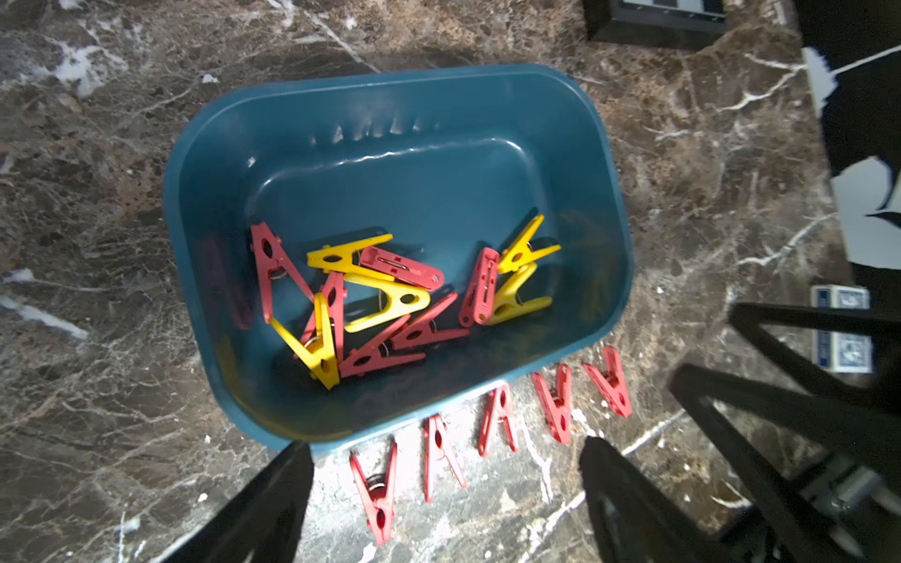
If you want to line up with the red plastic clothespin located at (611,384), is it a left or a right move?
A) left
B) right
B
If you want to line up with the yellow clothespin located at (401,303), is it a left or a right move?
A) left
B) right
A
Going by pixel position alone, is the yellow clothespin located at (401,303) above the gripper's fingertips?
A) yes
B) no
A
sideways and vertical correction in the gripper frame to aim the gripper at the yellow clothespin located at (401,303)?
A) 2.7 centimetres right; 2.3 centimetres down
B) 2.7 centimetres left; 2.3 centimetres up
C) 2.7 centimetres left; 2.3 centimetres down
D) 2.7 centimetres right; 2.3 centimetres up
C
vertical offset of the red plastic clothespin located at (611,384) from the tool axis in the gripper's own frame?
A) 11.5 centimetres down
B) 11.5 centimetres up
A
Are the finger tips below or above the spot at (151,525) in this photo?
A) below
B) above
B
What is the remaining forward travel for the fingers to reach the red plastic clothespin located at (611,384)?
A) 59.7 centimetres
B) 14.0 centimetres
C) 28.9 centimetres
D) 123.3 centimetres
B
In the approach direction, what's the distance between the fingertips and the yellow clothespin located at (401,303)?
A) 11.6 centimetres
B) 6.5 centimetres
A
